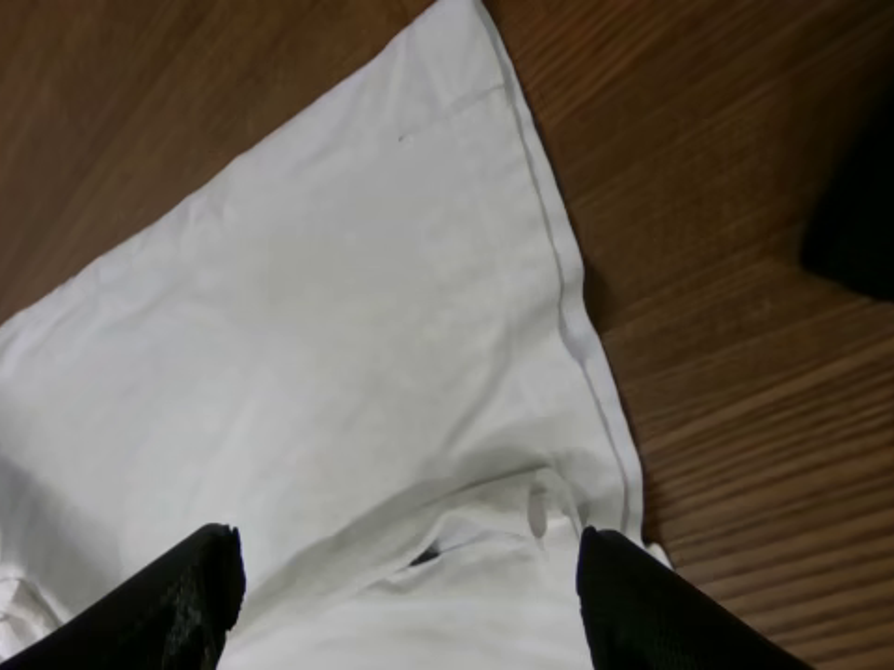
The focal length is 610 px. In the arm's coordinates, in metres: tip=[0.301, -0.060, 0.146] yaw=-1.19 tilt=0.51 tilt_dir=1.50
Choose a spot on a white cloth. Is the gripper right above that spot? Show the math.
White cloth: pixel (310, 373)
Going straight down, the gripper lands at: (597, 347)
Error right in the picture: about -0.139 m
Error up in the picture: about -0.029 m
Picture right, in the arm's axes = (cos(yaw), sin(yaw)) = (cos(-1.19), sin(-1.19)) = (0.372, -0.928)
Picture up, in the arm's axes = (-sin(yaw), cos(yaw)) = (0.928, 0.372)
Move = error right * picture right + error up * picture up = -0.139 * (0.372, -0.928) + (-0.029) * (0.928, 0.372) = (-0.079, 0.118) m
Target = tip + move = (0.301, -0.060) + (-0.079, 0.118) = (0.222, 0.058) m
Length of the move = sqrt((-0.079)^2 + 0.118^2) = 0.142 m
Lined up (within 0.02 m)? 0.142 >= 0.02, so no
